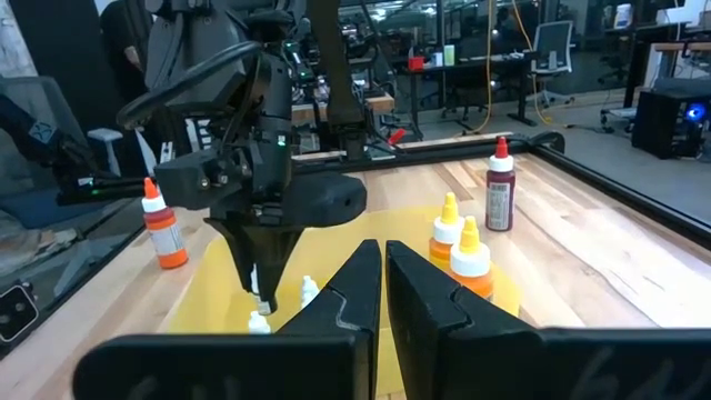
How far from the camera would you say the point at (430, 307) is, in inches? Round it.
Its depth is about 3 inches.
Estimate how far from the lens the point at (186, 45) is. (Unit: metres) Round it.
Roughly 0.22 metres from the viewpoint.
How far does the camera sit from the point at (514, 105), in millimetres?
I'd estimate 4458 millimetres.
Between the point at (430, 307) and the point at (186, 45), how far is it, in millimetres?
Roughly 226 millimetres.
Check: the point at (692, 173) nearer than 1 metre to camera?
No.
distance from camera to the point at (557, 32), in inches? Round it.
Estimated at 163 inches.
